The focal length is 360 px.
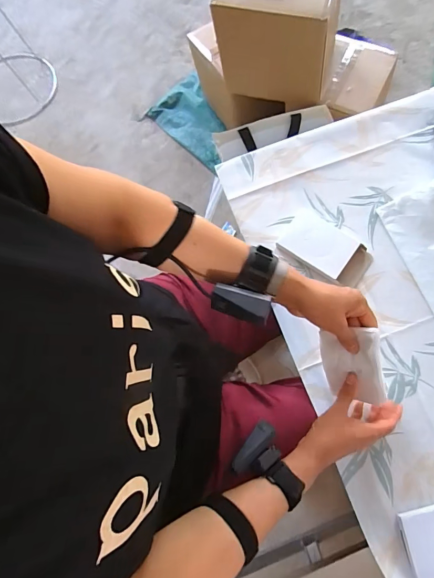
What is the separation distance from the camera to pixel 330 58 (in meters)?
1.090

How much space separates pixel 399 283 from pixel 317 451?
33.0 cm

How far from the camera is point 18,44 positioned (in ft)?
5.710

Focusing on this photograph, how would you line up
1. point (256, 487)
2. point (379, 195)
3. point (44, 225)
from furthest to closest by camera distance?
point (379, 195) → point (256, 487) → point (44, 225)

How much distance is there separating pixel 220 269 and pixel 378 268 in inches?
12.94

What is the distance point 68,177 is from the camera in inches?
15.02

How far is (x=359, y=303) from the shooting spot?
43.9 cm

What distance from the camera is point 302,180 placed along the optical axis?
0.673 metres

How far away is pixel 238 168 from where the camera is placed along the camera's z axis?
2.330 ft

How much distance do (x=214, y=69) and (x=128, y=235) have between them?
1.024 metres

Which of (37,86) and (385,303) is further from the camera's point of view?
(37,86)

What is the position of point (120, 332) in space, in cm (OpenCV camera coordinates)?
(-6.9, 3.3, 28.5)

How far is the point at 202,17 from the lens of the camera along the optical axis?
1.624 metres

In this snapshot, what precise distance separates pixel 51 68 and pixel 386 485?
6.408ft

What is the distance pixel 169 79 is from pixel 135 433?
5.302 ft

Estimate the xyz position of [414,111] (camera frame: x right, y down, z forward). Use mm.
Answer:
(406, -363, 672)

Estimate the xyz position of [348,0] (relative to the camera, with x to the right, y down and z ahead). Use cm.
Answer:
(58.1, -125.3, 149.1)

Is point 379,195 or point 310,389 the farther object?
point 379,195

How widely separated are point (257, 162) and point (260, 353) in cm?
58.9

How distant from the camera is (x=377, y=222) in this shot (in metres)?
0.622

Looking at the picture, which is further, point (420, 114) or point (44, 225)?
point (420, 114)

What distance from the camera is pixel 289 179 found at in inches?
26.75

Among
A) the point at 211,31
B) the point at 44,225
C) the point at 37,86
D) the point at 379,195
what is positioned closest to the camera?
the point at 44,225
